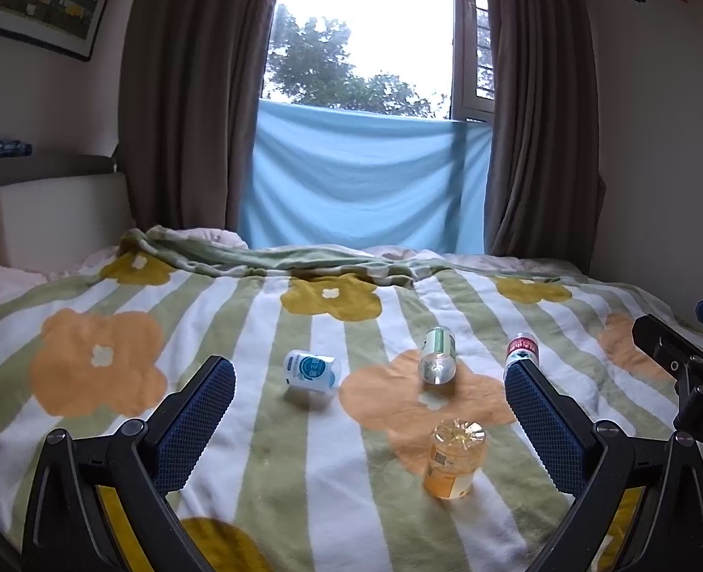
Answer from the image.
<question>From the camera's point of view, is pixel (151, 261) or pixel (512, 100) farther away? Answer in a sentence.</question>
<answer>For pixel (512, 100) versus pixel (151, 261), the deeper object is pixel (512, 100).</answer>
<question>Is it pixel (179, 69) or pixel (525, 175) that's farther from the camera? Answer in a sentence.</question>
<answer>Of pixel (179, 69) and pixel (525, 175), the camera is farther from pixel (525, 175).</answer>
<question>Answer this for the image: pixel (300, 19) closer to the camera than pixel (257, 327)? Reply YES or NO.</question>
<answer>NO.</answer>
